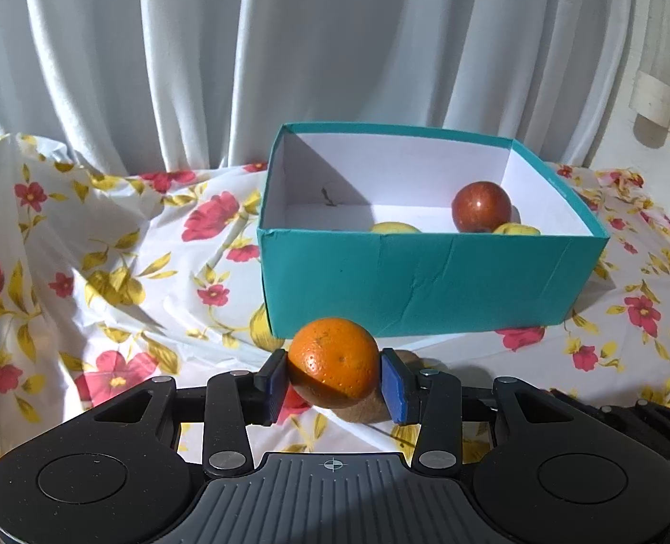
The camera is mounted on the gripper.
[INFO] depth reading for point x=436, y=122 (centimeters): 54.3
[INFO] point x=469, y=222/point x=573, y=271 closer to camera: point x=573, y=271
[INFO] farther from viewpoint point x=79, y=449 vs point x=351, y=373: point x=351, y=373
[INFO] camera depth of point x=179, y=179 (centimeters): 45.9
[INFO] Euclidean point x=469, y=222–point x=436, y=122 (centimeters): 26.5
[INFO] range to point x=500, y=343 (centimeters): 29.1
